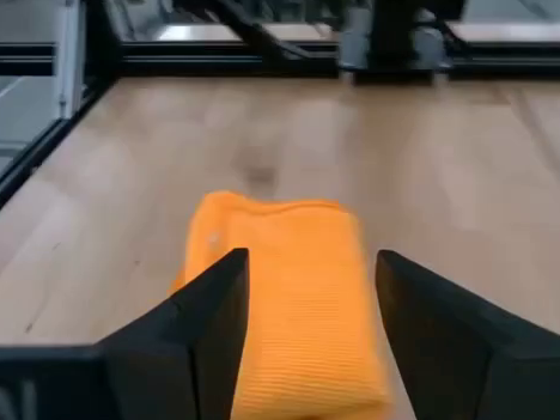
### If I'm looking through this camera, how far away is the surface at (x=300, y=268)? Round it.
10 in

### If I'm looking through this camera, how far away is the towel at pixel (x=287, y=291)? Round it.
9 in

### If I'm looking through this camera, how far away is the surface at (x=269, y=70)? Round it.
19 in

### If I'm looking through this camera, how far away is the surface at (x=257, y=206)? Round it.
11 in

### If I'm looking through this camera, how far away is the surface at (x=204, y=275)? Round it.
4 in

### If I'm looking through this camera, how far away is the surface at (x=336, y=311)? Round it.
9 in

